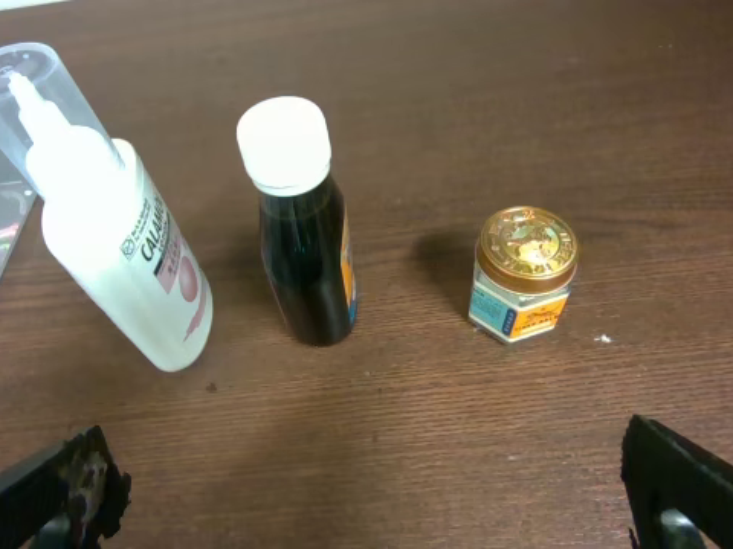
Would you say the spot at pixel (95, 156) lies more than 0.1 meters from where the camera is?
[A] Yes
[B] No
[A]

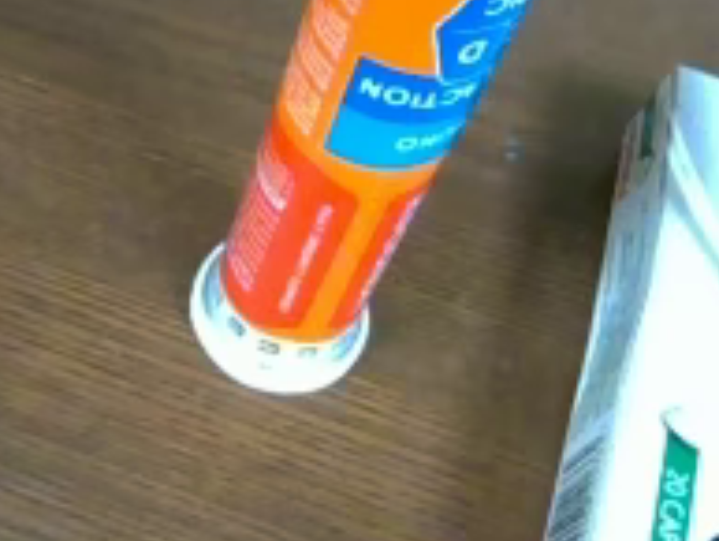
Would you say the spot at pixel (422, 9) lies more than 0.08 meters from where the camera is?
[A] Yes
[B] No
[A]

